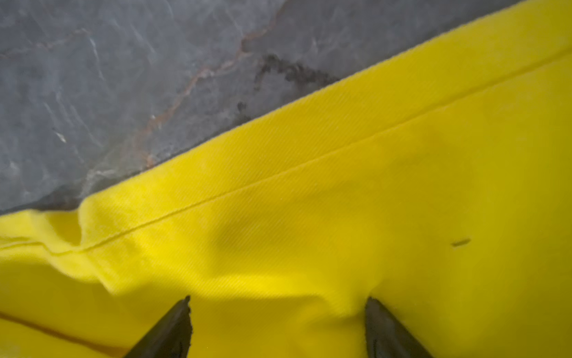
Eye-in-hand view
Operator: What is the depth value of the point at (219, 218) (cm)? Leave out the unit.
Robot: 9.5
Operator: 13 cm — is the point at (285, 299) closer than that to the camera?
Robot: yep
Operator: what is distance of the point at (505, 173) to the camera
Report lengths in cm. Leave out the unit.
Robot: 8.3
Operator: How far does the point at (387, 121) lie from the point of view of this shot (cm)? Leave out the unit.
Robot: 8.7
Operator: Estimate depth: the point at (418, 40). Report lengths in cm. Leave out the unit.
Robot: 8.2
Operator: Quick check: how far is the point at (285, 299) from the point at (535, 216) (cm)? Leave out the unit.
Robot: 9.2
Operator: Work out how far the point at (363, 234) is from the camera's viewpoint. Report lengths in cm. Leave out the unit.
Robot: 9.0
